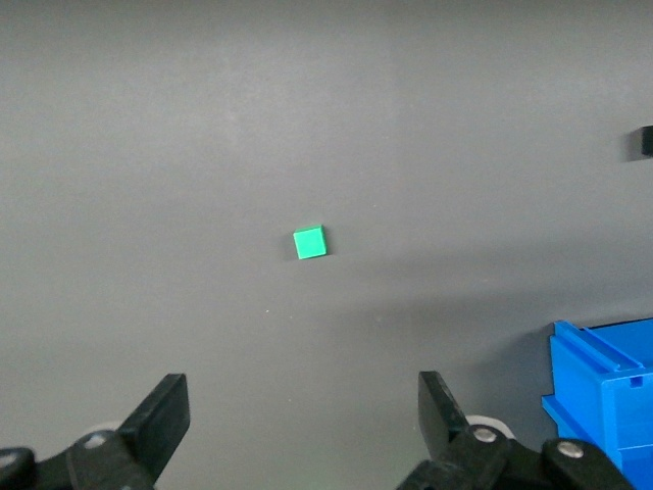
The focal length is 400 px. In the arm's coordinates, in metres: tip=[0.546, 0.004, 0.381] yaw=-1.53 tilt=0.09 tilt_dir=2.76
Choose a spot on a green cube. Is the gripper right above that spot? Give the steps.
Green cube: at (311, 242)
Spot straight below the gripper: (332, 246)
Error right in the image ≈ -0.026 m
Error up in the image ≈ 0.010 m
Image right, in the arm's axes = (cos(yaw), sin(yaw)) = (cos(-1.53), sin(-1.53)) = (0.041, -0.999)
Image up, in the arm's axes = (-sin(yaw), cos(yaw)) = (0.999, 0.041)
Move = error right × image right + error up × image up = -0.026 × (0.041, -0.999) + 0.010 × (0.999, 0.041) = (0.009, 0.026) m
New position = tip + move = (0.546, 0.004) + (0.009, 0.026) = (0.555, 0.030) m
Distance to move = √(0.009² + 0.026²) = 0.028 m
Lined up (within 0.02 m)? 0.028 ≥ 0.02, so no
